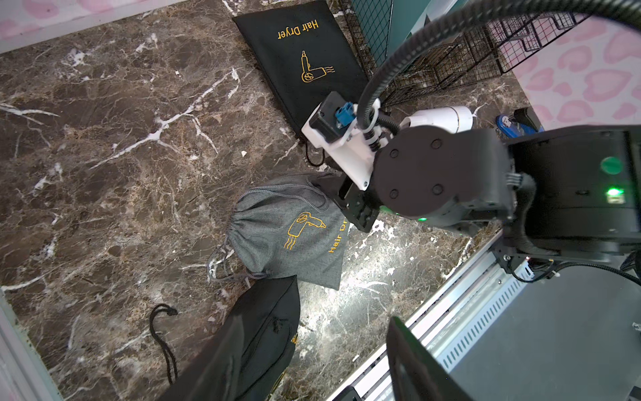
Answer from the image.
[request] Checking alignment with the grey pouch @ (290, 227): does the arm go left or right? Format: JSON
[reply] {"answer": "left"}
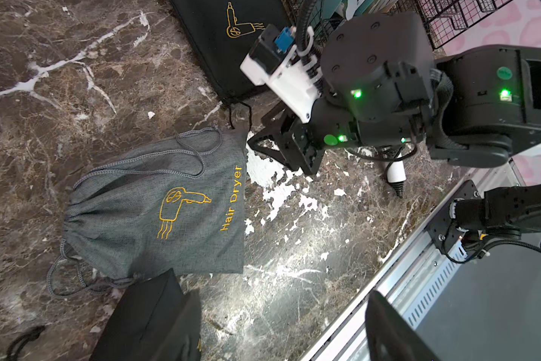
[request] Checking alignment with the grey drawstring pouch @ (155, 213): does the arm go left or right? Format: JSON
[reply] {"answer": "left"}
